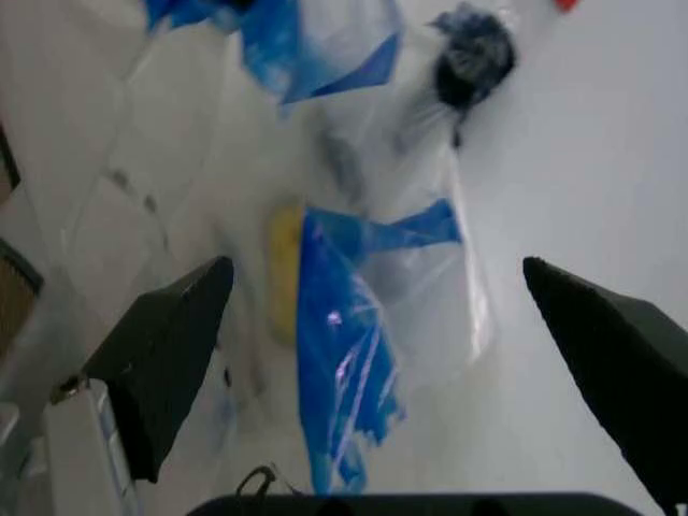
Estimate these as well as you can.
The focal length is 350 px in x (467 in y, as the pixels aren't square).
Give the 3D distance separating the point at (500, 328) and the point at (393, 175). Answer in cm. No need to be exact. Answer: 13 centimetres.
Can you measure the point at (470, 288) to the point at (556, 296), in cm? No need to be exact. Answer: 21 centimetres.
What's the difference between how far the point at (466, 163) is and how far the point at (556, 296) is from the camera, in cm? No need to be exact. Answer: 20 centimetres.
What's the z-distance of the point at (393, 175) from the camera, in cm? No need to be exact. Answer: 29 centimetres.
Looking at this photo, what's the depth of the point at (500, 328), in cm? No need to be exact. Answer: 29 centimetres.
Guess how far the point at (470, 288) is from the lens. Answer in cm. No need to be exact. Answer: 30 centimetres.
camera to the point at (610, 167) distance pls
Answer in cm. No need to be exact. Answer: 26 centimetres.
